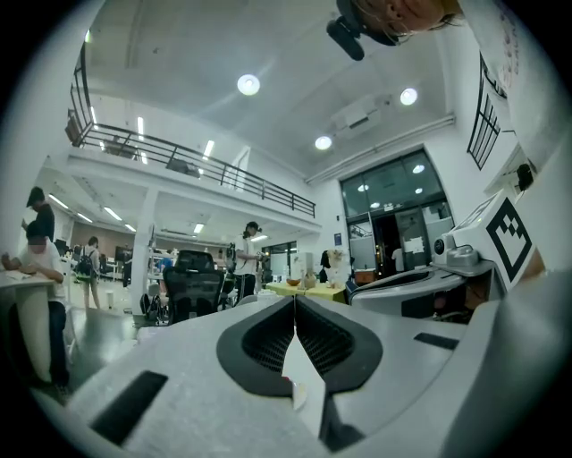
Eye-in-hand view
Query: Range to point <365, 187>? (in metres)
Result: 4.909 m.
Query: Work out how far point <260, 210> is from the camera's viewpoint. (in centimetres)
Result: 374.5 cm.
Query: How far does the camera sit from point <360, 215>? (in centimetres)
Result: 478.9 cm.
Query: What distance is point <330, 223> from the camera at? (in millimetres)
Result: 5427 mm.
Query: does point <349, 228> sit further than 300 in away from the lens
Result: No.
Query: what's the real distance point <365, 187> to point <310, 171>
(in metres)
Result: 2.619 m.
